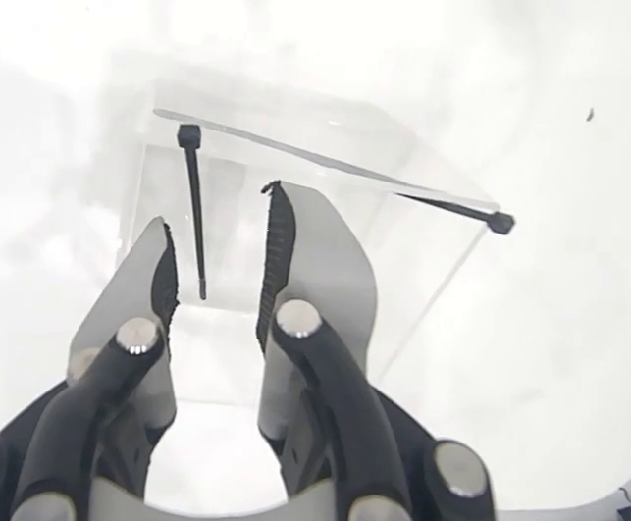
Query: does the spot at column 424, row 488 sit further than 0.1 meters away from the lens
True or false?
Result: false
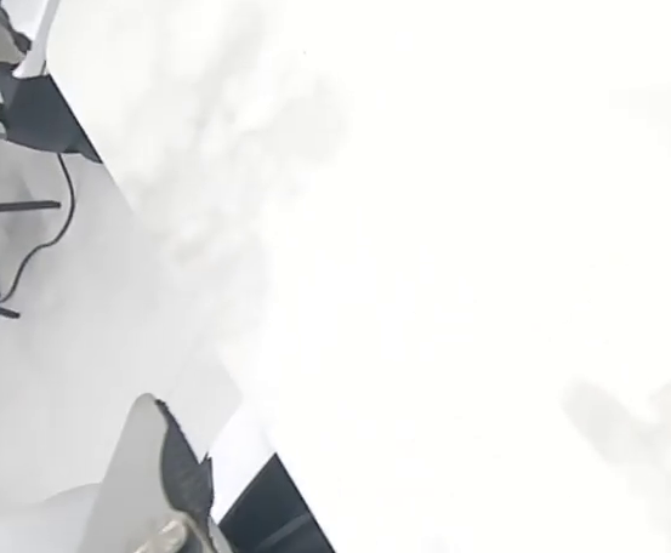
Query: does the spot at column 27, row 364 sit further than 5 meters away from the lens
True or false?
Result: false
